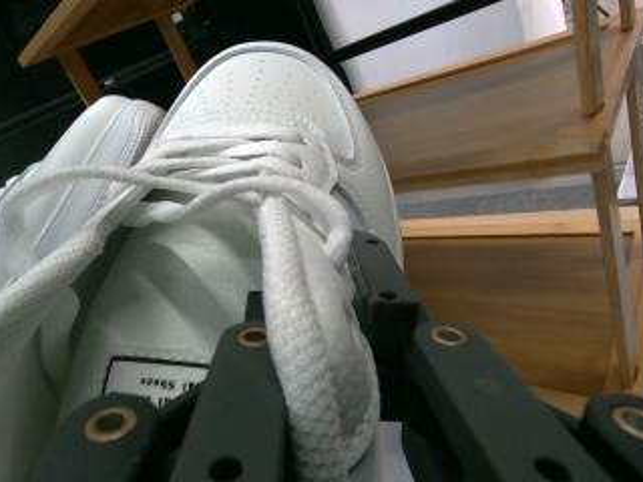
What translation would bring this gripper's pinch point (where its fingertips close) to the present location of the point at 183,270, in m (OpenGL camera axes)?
(-0.040, -0.002, -0.011)

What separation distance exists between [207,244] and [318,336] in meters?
0.07

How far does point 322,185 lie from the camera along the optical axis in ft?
0.45

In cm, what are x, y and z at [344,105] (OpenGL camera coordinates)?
(0.9, 5.5, -17.9)

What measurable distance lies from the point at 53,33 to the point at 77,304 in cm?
35.7

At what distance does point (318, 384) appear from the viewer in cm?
6.4

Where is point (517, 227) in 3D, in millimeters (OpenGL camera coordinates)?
(208, 14, -482)

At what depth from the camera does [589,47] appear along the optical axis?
199 mm

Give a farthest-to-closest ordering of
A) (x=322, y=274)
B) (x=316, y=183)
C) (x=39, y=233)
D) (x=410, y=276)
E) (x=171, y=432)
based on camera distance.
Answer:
(x=410, y=276) → (x=39, y=233) → (x=316, y=183) → (x=322, y=274) → (x=171, y=432)

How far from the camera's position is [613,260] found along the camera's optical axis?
0.25m

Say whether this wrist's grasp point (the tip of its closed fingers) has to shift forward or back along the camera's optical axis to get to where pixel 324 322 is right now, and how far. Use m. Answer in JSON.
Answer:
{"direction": "back", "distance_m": 0.038}

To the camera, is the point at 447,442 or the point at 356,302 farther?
the point at 356,302

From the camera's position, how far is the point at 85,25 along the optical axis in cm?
38.1

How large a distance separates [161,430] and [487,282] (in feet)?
1.36

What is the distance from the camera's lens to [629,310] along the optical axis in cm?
27.3

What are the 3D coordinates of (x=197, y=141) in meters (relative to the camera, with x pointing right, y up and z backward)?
(-0.040, 0.032, -0.139)

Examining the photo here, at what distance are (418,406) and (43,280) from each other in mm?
74

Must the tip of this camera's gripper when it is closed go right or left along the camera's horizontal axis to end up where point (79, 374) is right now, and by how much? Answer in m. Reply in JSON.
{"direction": "left", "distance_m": 0.062}

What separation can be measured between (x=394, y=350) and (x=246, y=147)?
0.274 ft

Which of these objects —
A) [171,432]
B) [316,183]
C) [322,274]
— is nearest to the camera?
[171,432]

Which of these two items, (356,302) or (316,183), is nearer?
(356,302)

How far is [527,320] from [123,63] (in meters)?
1.44

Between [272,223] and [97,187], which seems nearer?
[272,223]

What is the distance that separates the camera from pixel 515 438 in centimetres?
5.4

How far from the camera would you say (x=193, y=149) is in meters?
0.14

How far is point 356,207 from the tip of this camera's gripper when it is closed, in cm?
4.6

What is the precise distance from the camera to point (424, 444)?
7.3 cm
